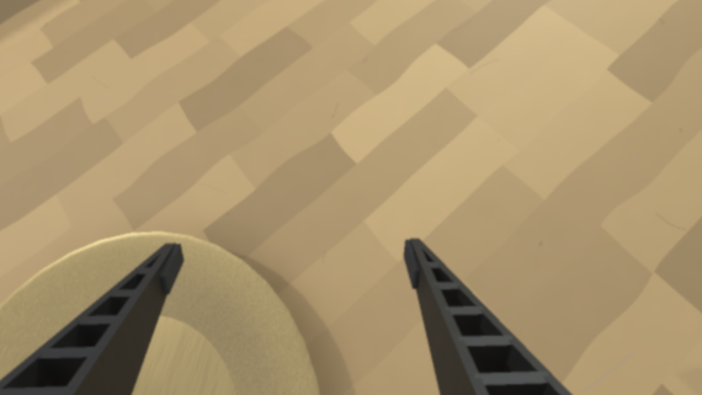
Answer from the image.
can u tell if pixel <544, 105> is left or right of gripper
Right
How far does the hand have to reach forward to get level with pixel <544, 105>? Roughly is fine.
Around 17 centimeters
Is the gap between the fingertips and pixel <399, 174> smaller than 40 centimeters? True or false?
True
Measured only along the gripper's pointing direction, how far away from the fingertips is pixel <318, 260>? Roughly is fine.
Around 10 centimeters
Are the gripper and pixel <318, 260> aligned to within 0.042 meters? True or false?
False
